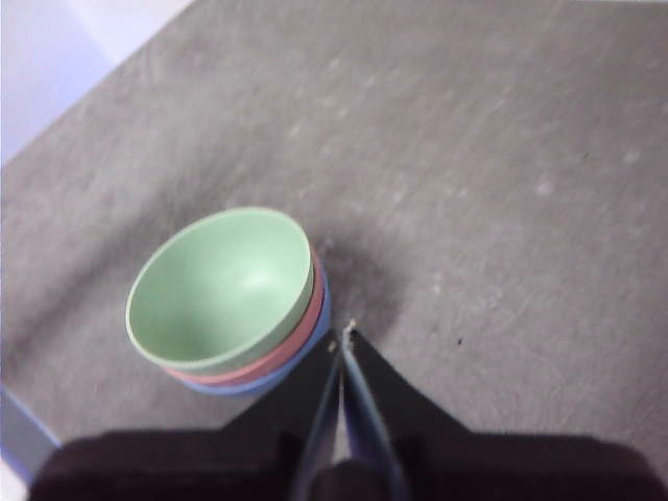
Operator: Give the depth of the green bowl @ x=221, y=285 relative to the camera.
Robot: It's roughly 0.448 m from the lens.
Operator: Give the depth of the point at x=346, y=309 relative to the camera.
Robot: It's roughly 0.447 m from the lens.
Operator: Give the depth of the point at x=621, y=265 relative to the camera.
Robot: It's roughly 0.402 m from the lens.
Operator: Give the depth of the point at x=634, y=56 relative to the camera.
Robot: It's roughly 0.538 m from the lens.
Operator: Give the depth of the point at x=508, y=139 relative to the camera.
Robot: It's roughly 0.515 m from the lens.
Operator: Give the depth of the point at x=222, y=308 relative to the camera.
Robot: It's roughly 0.448 m from the lens.
